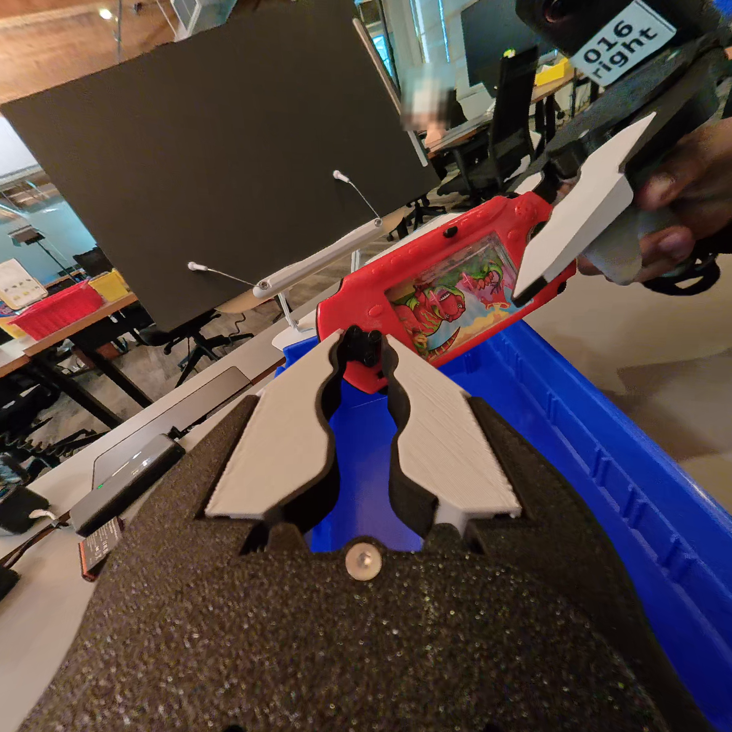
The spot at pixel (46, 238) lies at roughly fourteen feet from the camera.
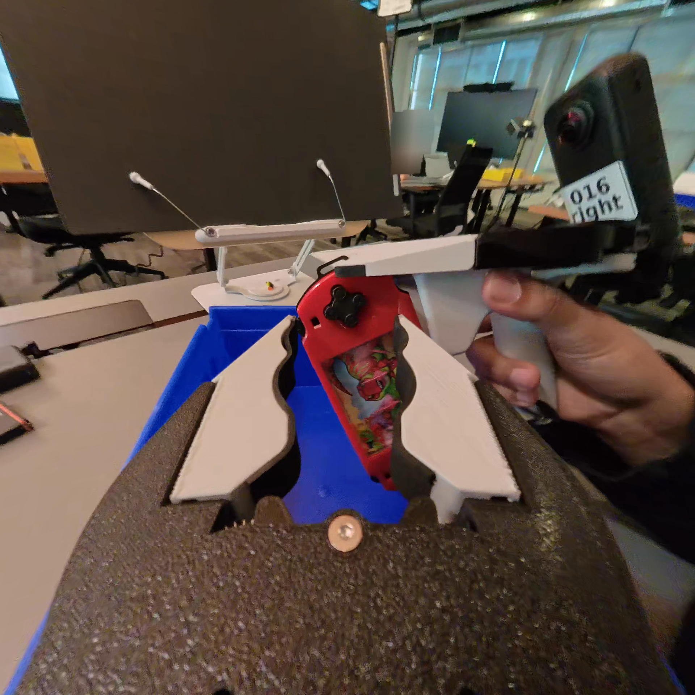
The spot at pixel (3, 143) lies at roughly four feet from the camera.
